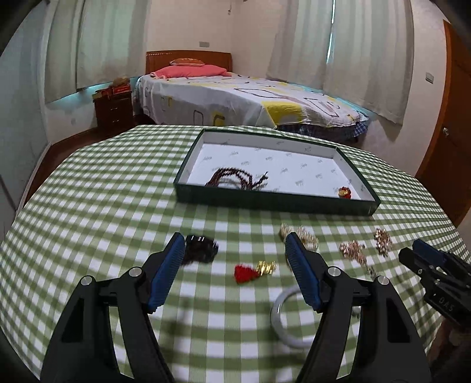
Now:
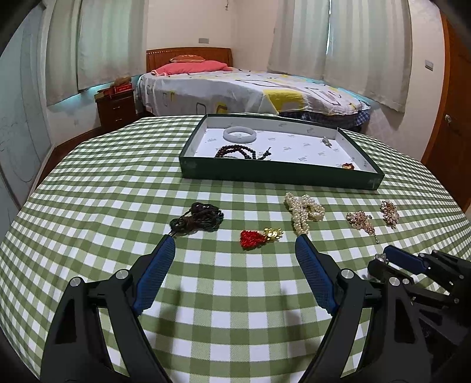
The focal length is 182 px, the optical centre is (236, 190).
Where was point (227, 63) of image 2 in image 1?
[227, 68]
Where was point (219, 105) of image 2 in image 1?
[216, 115]
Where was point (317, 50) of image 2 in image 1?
[318, 58]
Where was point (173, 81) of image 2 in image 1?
[171, 85]
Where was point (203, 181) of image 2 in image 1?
[198, 207]
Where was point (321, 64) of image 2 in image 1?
[320, 73]
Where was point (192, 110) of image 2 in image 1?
[189, 118]
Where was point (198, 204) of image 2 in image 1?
[193, 236]
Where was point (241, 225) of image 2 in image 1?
[235, 258]
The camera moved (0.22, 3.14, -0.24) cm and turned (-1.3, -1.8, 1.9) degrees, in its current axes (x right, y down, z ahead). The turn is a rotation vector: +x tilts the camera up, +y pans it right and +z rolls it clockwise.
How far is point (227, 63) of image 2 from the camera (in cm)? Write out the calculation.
Match in image 1: (227, 68)
Lens distortion: too large to triangulate
Depth by eye ≈ 236.3 cm
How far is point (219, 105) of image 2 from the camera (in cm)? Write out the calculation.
Match in image 1: (216, 115)
Lens distortion: too large to triangulate
Depth by eye ≈ 73.1 cm
